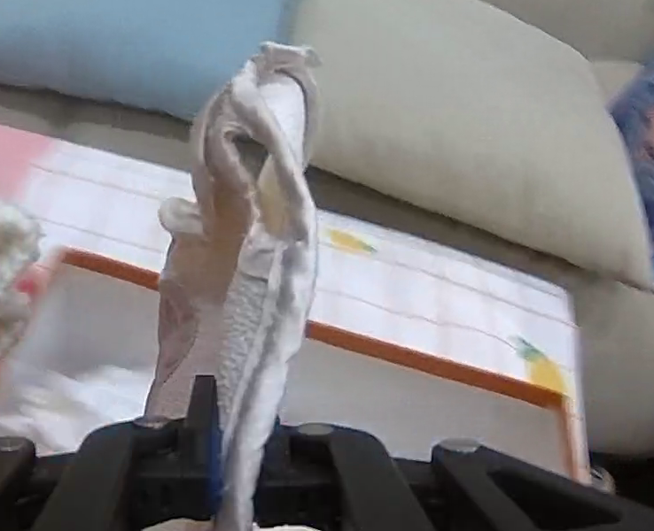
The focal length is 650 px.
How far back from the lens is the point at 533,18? about 119.1 cm
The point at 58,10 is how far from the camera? about 57.0 cm
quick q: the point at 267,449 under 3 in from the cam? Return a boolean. false
